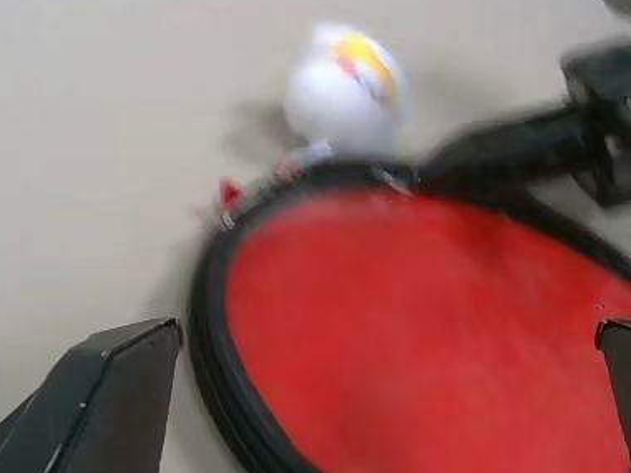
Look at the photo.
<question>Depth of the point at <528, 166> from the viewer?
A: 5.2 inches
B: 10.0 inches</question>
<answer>B</answer>
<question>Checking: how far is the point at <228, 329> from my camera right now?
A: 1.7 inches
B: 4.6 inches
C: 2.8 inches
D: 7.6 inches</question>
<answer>D</answer>
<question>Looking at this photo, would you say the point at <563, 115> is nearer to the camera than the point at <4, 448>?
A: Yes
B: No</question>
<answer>B</answer>
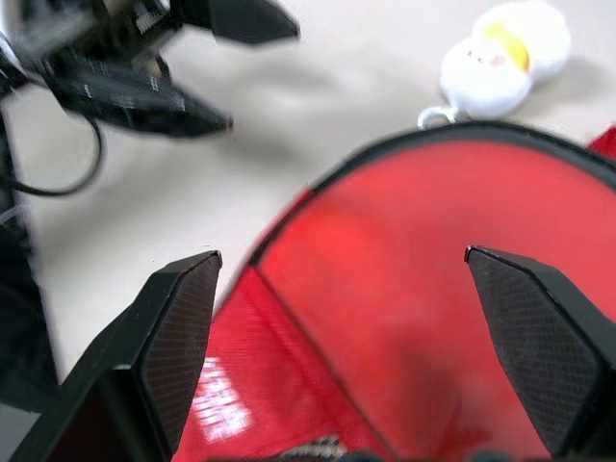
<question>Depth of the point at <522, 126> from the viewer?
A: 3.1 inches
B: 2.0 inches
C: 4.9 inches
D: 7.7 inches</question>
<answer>D</answer>
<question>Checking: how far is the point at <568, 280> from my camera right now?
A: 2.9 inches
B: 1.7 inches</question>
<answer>A</answer>
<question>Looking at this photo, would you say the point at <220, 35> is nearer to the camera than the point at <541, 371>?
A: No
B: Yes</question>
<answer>A</answer>
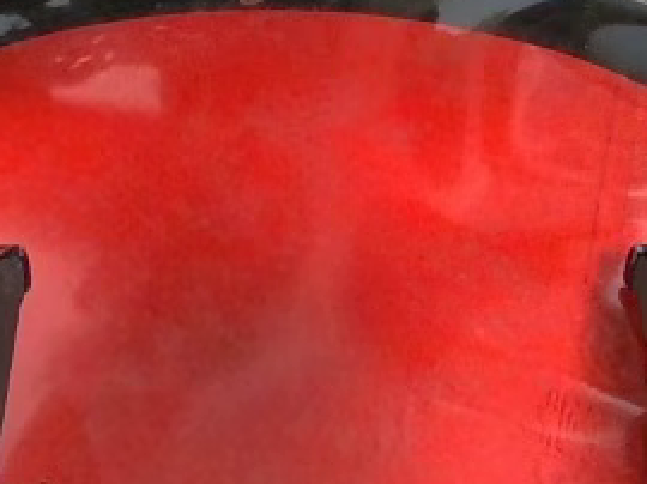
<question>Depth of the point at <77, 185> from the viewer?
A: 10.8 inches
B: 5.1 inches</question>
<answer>B</answer>
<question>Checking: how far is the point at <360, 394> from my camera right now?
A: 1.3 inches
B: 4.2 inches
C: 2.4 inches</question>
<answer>B</answer>
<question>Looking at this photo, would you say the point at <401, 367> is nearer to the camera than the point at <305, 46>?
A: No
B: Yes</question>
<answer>B</answer>
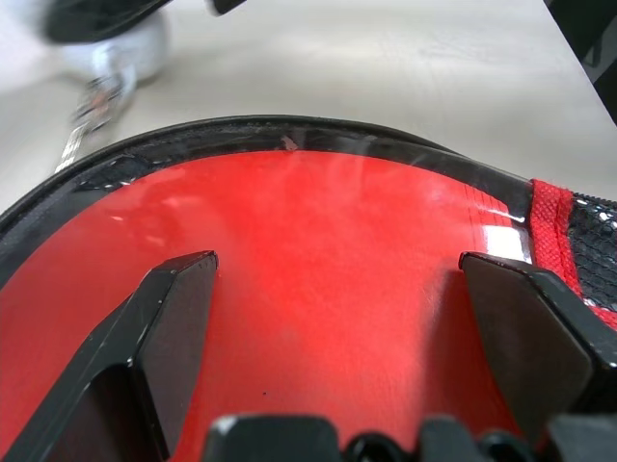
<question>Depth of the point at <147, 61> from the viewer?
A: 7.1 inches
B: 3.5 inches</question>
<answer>A</answer>
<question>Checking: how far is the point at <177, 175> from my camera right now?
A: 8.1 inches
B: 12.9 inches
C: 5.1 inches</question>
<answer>C</answer>
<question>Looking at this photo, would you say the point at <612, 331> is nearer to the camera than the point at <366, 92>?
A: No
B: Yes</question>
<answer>B</answer>
